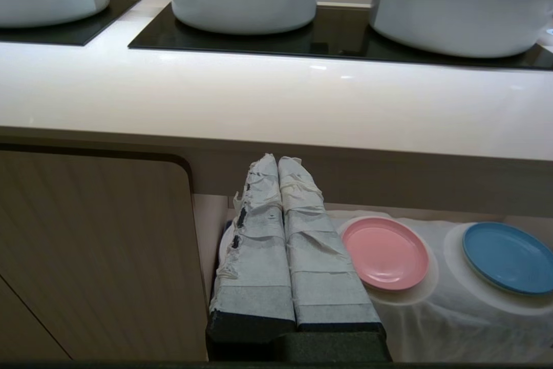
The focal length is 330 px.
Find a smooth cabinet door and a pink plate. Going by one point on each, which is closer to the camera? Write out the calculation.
Smooth cabinet door: at (55, 251), depth ~ 58.9 cm
Pink plate: at (384, 253), depth ~ 80.0 cm
Comparison: 58.9 < 80.0
Closer to the camera: smooth cabinet door
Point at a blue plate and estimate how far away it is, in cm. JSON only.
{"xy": [512, 256], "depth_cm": 80.1}
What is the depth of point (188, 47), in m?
0.63
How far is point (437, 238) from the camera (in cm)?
84.6
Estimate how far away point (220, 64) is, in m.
0.58
